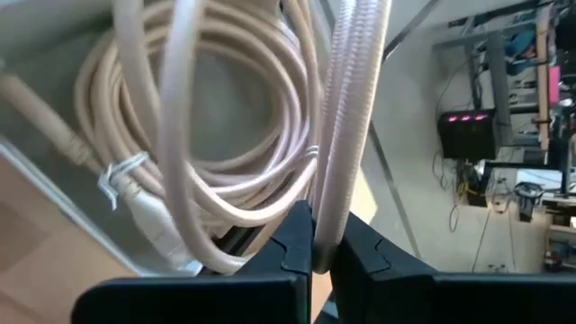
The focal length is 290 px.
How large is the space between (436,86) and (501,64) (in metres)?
0.58

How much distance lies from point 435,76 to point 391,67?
0.93m

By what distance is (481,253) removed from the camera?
4.15m

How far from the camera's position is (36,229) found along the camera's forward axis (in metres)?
0.17

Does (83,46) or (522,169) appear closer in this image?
(83,46)

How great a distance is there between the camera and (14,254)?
16.3cm

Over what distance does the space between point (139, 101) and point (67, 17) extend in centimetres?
9.9

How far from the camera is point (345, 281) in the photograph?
0.246ft

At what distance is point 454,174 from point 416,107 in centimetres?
130.5

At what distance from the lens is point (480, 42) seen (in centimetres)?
272.0

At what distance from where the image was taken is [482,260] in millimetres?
4159

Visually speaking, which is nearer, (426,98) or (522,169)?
(426,98)

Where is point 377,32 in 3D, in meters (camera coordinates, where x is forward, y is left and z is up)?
(0.064, -0.019, 0.029)

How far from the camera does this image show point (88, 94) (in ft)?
0.55

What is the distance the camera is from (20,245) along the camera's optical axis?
164 millimetres

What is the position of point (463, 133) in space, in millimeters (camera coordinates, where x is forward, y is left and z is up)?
(3018, -1771, 306)

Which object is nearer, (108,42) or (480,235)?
(108,42)

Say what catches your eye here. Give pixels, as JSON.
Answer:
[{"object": "coiled USB cable", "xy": [346, 118]}]
